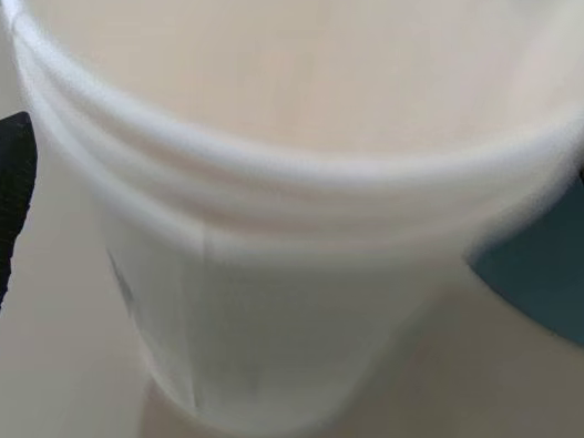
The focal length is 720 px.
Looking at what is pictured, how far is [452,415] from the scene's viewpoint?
0.165m

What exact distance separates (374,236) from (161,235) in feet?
0.082

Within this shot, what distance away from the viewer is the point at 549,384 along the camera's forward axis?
0.171 meters

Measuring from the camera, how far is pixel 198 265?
0.088 metres

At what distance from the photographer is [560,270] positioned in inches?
6.32

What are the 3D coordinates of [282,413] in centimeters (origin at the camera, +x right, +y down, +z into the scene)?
(-0.2, 3.9, 14.7)

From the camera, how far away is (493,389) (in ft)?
0.555

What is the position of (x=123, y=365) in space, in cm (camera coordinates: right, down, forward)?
(-3.8, 3.3, 16.2)

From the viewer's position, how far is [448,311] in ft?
0.590

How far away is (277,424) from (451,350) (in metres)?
0.047

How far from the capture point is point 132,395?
0.159 metres

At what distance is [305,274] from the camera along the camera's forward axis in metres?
0.088

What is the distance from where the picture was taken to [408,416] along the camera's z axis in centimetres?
16.3

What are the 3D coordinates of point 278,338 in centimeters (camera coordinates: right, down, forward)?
(-0.2, 1.8, 10.9)

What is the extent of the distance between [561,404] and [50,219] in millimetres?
131
